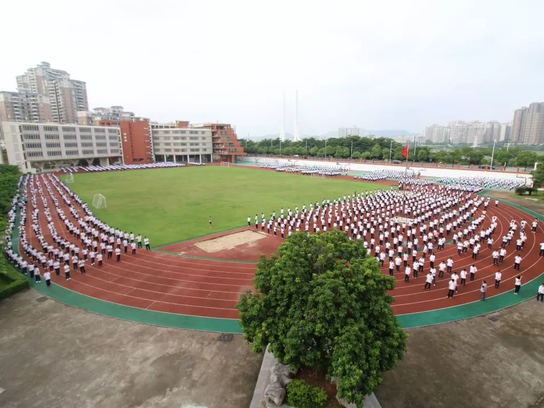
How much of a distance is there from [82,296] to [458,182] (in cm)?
4284

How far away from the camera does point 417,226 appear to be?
74.3 ft

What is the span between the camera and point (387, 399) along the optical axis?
25.0 feet

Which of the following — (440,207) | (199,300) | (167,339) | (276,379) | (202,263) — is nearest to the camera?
(276,379)

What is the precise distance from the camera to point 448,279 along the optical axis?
46.5ft

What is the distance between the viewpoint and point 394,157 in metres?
61.8

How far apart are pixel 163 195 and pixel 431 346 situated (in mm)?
31971

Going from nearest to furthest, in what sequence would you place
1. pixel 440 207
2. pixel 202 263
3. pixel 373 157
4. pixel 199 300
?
pixel 199 300 → pixel 202 263 → pixel 440 207 → pixel 373 157

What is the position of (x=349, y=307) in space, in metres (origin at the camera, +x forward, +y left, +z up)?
(6.82, -1.73, -2.29)

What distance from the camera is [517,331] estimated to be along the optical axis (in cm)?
1019

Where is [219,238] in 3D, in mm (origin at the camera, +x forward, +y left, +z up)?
(20494, 3456, -2249)

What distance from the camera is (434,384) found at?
8.04 meters

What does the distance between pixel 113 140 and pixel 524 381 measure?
78509 millimetres

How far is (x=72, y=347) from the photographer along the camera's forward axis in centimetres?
995

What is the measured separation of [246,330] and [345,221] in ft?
54.9

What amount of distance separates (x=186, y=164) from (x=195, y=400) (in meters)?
72.5

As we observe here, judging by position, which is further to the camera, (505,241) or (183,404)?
(505,241)

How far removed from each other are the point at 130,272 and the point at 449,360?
13799 millimetres

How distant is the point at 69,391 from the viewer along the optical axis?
8192mm

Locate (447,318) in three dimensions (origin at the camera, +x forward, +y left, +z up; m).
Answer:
(11.01, -6.32, -4.11)

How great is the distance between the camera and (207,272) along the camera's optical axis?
1514 centimetres

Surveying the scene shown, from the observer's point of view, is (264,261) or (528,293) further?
(528,293)
